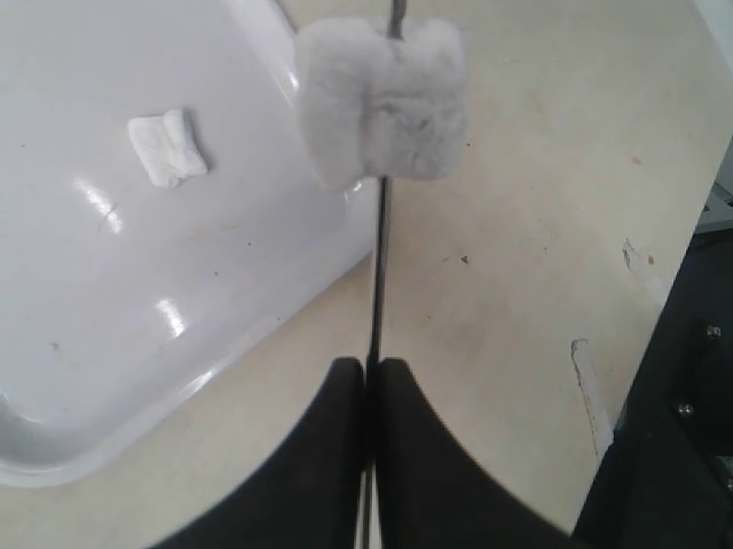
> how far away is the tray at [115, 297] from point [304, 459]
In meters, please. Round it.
I'd say 0.15 meters.
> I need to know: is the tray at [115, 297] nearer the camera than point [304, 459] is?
no
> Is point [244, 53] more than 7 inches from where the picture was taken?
yes
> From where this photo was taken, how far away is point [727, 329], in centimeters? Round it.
Its depth is about 40 centimeters.
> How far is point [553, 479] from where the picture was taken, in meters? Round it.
Estimated at 0.32 meters.
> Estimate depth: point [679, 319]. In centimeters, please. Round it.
Approximately 41 centimeters.
